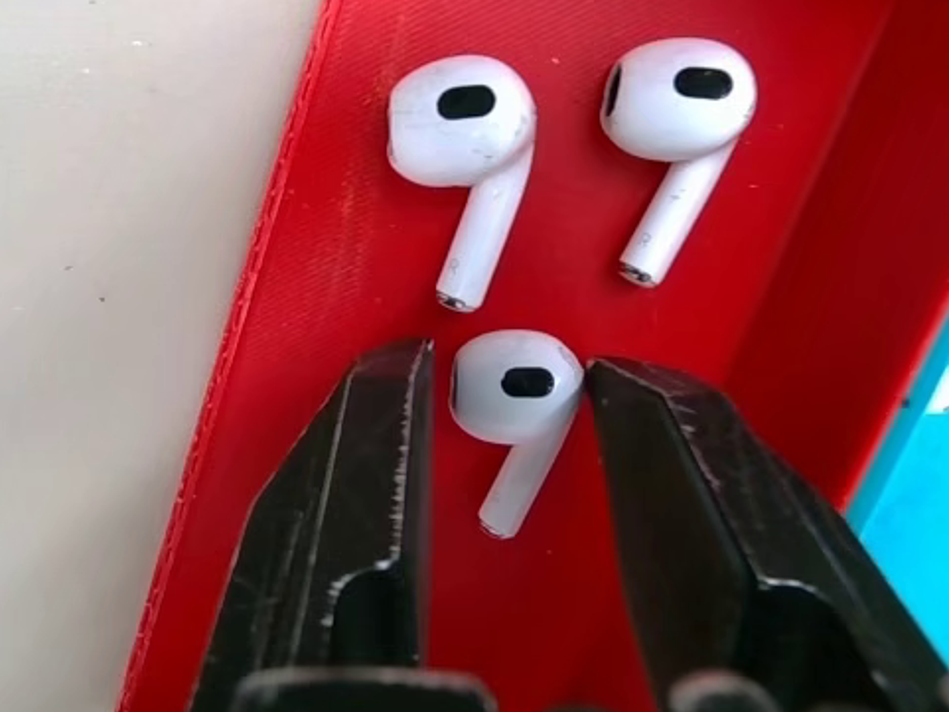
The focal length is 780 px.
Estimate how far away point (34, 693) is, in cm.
11.3
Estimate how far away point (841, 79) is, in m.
0.104
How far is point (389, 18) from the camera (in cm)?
9.4
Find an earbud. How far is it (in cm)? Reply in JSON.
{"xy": [679, 97], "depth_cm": 9.1}
